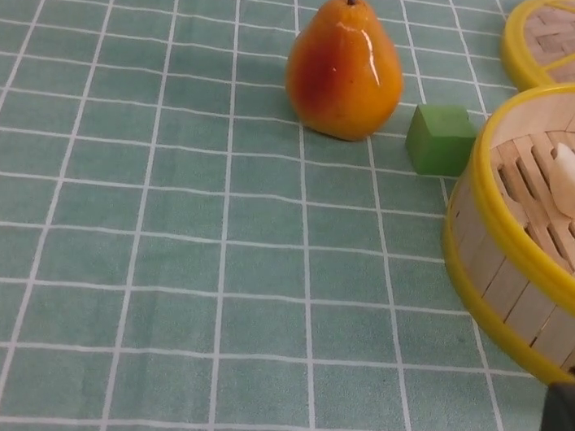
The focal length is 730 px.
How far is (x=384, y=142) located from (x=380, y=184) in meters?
0.044

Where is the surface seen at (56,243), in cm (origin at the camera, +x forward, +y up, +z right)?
(40.4, -1.5, -12.5)

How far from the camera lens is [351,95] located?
472 mm

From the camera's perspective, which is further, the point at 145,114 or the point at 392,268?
the point at 145,114

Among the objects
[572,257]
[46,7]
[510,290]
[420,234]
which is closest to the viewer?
[510,290]

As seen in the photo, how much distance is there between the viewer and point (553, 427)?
0.108 metres

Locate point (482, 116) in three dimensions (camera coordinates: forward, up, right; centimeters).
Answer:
(55.3, 7.5, 14.7)

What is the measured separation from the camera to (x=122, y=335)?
1.205 feet

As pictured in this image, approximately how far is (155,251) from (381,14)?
342 mm

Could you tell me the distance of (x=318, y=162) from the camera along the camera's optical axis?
0.486m

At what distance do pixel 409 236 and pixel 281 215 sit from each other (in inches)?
3.13

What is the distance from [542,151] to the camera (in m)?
0.485

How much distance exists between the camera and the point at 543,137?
498 millimetres

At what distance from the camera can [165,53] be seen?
55.0cm

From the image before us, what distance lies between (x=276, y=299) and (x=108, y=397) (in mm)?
102

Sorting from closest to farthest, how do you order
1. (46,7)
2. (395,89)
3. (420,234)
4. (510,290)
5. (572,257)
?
(510,290), (572,257), (420,234), (395,89), (46,7)

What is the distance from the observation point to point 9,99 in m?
0.486

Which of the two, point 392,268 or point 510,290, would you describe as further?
point 392,268

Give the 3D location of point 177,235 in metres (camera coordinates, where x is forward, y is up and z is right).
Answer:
(0.421, -0.011, -0.062)

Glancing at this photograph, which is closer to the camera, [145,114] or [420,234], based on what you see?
[420,234]

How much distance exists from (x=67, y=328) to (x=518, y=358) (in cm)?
23.4

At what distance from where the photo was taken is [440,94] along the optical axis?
56.8 centimetres

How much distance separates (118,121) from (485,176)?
239mm
